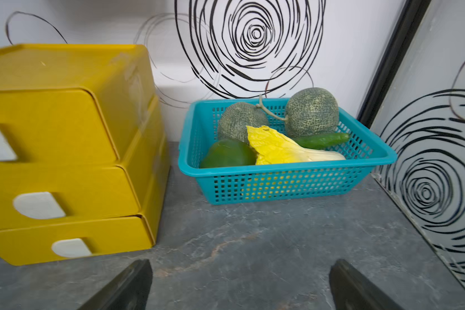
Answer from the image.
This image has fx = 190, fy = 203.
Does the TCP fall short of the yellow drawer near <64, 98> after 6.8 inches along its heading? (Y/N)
N.
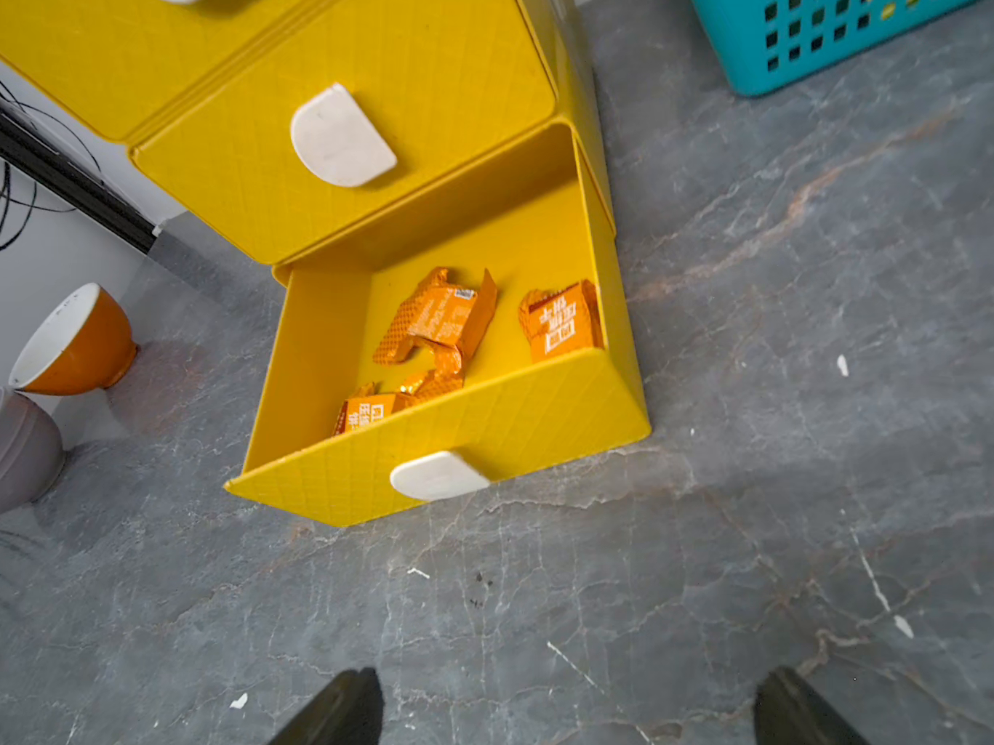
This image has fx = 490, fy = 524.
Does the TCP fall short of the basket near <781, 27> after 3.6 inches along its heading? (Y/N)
Y.
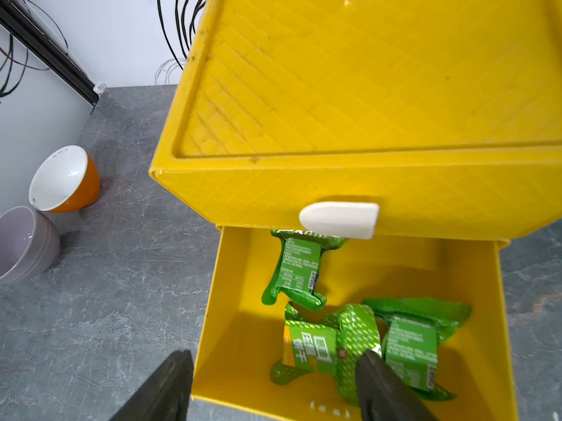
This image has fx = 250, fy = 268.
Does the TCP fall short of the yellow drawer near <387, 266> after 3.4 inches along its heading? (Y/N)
Y.
